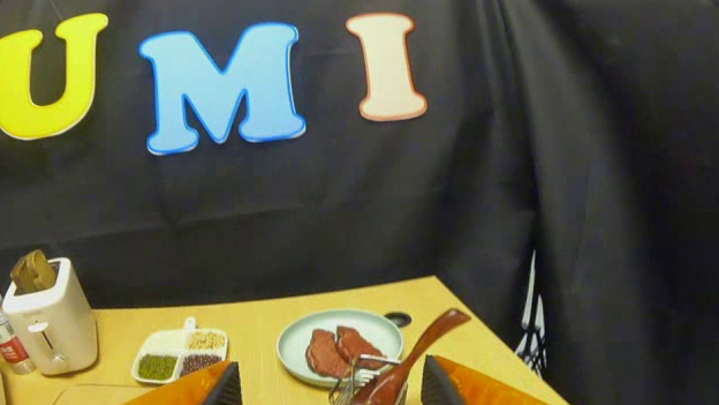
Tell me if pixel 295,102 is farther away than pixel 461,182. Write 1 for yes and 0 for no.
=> 0
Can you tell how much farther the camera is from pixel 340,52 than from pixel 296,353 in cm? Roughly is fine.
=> 27
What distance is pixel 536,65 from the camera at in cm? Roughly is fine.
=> 80
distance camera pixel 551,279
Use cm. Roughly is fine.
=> 77
